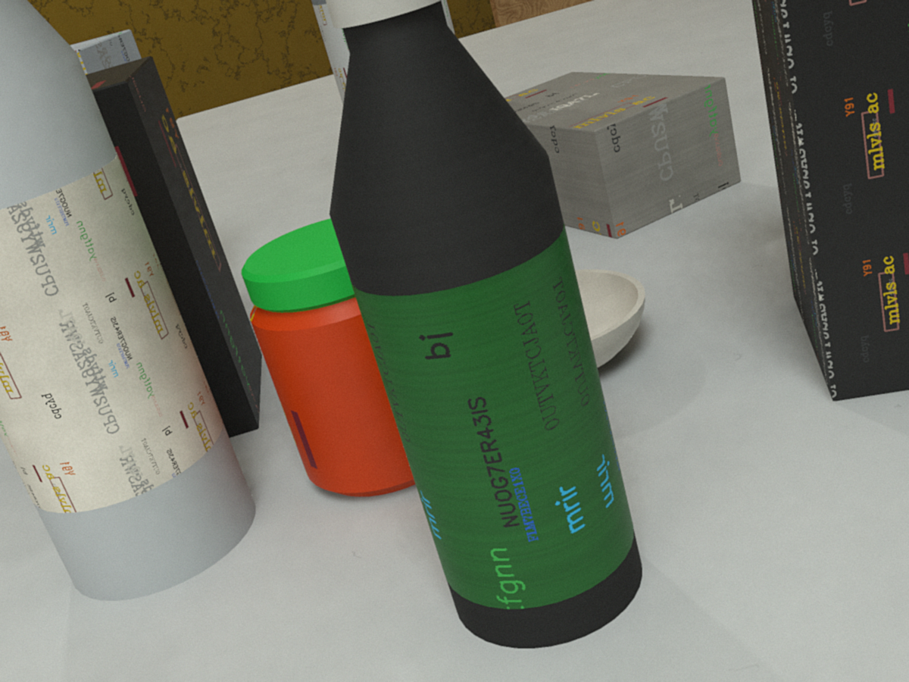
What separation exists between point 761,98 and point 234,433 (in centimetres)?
50.5

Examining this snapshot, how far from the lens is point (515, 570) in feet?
0.98

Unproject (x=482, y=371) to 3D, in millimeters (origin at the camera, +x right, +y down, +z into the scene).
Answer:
(7, 8, 273)

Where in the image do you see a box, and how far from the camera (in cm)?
(631, 145), 59.1 cm

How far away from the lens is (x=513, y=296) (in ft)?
0.88

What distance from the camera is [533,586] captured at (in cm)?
30.0

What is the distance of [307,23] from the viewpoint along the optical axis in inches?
124.73

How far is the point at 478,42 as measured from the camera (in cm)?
143.9

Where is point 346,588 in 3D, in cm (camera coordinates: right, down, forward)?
(-3.7, 8.5, 36.2)

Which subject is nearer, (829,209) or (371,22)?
(371,22)

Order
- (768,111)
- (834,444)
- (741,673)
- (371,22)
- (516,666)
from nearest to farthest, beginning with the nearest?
(371,22) → (741,673) → (516,666) → (834,444) → (768,111)

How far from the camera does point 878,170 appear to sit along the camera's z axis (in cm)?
34.9

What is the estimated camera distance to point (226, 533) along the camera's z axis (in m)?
0.40

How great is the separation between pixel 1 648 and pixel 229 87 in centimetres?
284.4

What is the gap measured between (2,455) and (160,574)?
207mm

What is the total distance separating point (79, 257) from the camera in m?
0.35

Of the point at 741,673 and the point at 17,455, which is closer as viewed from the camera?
the point at 741,673

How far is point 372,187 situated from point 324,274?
0.12 m
